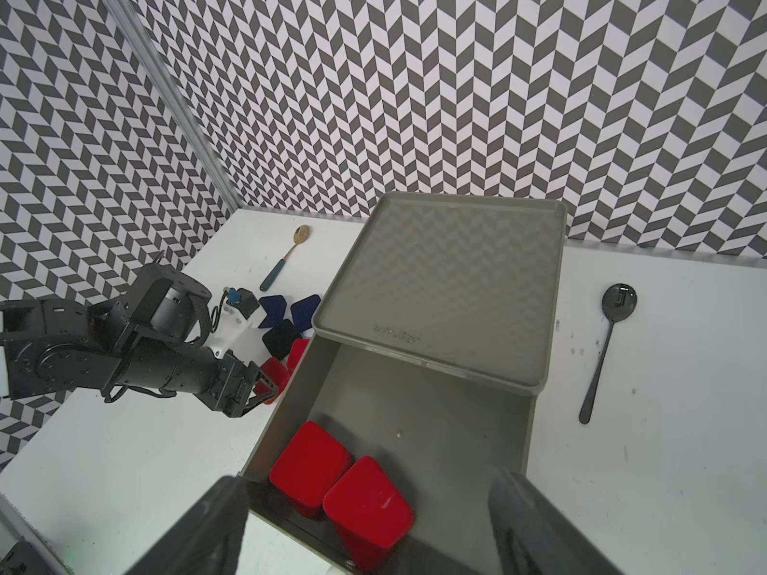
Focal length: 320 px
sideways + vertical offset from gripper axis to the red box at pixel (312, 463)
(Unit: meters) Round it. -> 0.04 m to the left and 0.15 m down
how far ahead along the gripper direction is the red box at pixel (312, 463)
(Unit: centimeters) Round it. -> ~12 cm
